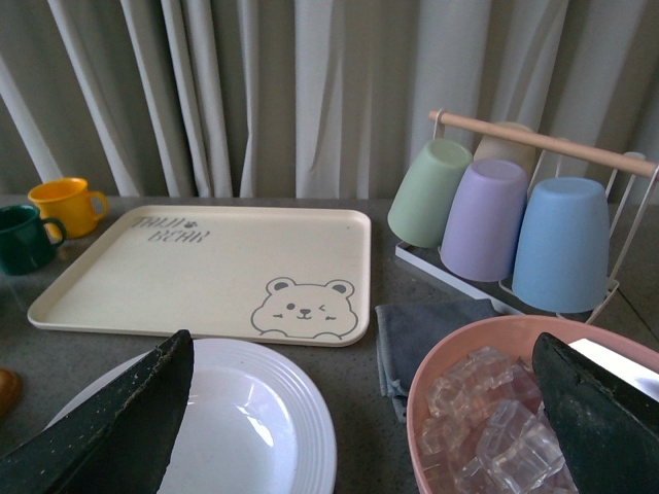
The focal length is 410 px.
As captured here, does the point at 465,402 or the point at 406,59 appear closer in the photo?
the point at 465,402

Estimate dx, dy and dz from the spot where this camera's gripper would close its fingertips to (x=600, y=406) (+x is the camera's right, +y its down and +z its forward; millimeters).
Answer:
(44, 7, -23)

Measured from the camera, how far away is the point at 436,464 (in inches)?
9.31

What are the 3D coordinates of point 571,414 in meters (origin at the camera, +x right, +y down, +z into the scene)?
(0.051, 0.034, 0.085)

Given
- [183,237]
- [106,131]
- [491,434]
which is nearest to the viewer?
[491,434]

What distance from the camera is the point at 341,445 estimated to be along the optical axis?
12.52 inches

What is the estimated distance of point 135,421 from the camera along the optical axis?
0.243 feet

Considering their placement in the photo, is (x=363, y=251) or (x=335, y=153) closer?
(x=363, y=251)

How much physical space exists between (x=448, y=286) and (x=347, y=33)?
1.125 ft

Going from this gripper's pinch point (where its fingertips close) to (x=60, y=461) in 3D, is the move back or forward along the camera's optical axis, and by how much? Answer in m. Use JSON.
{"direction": "back", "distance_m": 0.040}

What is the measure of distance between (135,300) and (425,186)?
0.350 m

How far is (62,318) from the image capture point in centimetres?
45.0

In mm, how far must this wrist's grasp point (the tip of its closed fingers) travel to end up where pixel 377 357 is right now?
303

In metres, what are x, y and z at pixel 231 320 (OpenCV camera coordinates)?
(-0.105, 0.074, 0.439)

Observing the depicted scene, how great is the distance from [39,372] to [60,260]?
210 millimetres

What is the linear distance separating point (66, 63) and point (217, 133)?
24.5 centimetres

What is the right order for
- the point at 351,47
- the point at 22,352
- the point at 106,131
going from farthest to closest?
the point at 106,131 > the point at 351,47 > the point at 22,352

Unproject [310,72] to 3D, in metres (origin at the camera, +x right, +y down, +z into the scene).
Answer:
(-0.025, -0.238, 0.544)

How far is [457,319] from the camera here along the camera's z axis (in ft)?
1.363

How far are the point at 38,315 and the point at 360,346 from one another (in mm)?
358

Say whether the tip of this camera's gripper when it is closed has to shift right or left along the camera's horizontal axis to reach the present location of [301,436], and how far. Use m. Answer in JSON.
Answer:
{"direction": "left", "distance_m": 0.029}

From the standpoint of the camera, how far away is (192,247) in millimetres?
561

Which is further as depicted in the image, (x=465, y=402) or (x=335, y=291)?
(x=335, y=291)

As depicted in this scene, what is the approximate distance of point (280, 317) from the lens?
44.0 cm

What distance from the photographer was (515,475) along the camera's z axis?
23.4 centimetres

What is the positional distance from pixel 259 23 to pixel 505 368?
20.17 inches

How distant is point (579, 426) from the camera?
8.3 centimetres
